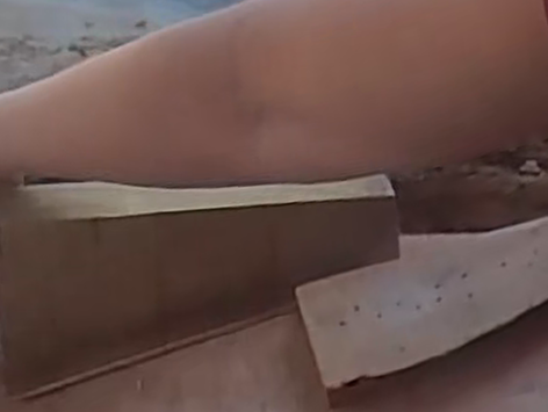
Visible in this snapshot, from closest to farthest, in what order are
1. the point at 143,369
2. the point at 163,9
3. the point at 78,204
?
the point at 78,204 < the point at 143,369 < the point at 163,9

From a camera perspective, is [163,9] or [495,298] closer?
[495,298]

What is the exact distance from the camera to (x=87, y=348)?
0.551 m

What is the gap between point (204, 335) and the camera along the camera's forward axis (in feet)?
1.845

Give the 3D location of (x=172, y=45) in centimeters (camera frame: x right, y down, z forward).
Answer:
(-4.2, -6.7, 37.6)

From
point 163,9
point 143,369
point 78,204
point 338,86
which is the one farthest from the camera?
point 163,9

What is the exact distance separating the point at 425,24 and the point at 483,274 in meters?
0.263

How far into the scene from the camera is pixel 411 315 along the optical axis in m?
0.520

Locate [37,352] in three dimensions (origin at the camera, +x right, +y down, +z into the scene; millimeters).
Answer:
(-140, 87, 542)

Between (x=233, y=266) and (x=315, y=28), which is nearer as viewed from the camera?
(x=315, y=28)

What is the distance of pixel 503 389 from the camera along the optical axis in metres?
0.530

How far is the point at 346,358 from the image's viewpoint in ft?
1.663

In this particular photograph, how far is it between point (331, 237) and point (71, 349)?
17.1cm

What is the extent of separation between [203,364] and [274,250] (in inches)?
3.43

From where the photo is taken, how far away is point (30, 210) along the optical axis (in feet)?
1.632

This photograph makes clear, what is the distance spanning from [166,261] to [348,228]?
4.24 inches

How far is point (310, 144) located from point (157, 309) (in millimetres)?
240

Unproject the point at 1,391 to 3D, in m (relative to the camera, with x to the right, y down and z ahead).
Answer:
(-0.166, 0.113, 0.556)

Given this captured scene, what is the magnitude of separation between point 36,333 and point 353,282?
0.189 meters

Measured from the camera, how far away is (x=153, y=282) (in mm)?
533

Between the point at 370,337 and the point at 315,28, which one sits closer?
the point at 315,28

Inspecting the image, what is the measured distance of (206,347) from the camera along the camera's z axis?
561 millimetres

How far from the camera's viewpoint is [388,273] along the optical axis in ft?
1.761
